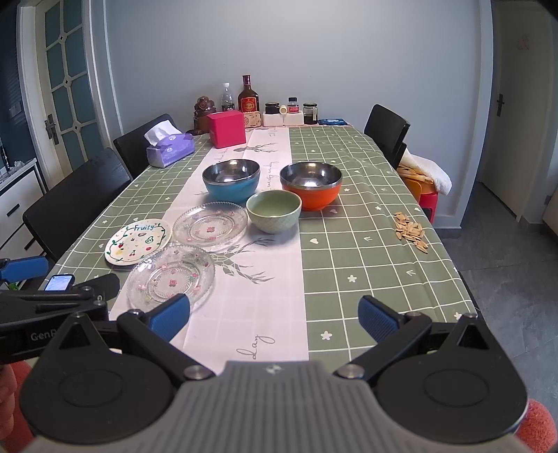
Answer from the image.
**What's the depth to the point at <229, 77>? (in cm) Just the number.**
108.5

**Tell me how far into the scene the point at <114, 73> sits, measured from the camera. (in cm) Just the number.**
103.9

**Find the difference in distance from the camera, the point at <179, 301> versus the point at <77, 326>. (in cm) Just the number.**
5.1

**Which is closer to the camera if you compare the point at <411, 348> and the point at <411, 167>?**
point at <411, 348>

